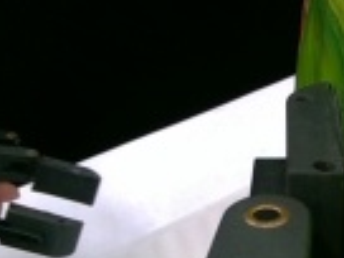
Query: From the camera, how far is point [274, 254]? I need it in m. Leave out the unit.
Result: 0.07
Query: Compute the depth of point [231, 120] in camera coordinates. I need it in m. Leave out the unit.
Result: 0.58
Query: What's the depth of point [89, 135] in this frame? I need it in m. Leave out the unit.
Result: 1.21
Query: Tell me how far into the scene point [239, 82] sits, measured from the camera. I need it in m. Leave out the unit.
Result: 1.34
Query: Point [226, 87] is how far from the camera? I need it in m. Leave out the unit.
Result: 1.33
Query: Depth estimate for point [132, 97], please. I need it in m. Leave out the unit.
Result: 1.22
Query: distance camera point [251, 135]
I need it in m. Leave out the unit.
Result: 0.54
